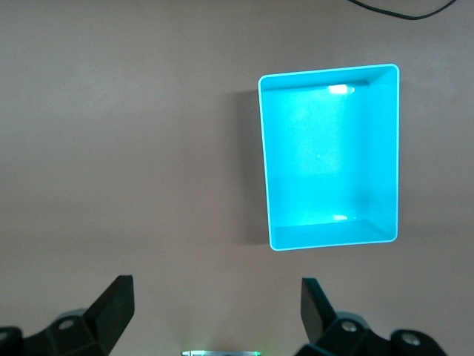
(1) how far away is the bin from the camera in this shot
(Unit: meters)
Solution: The camera is 0.557 meters from the bin.
(2) how wide the bin is in meters?
Solution: Maybe 0.250 meters.
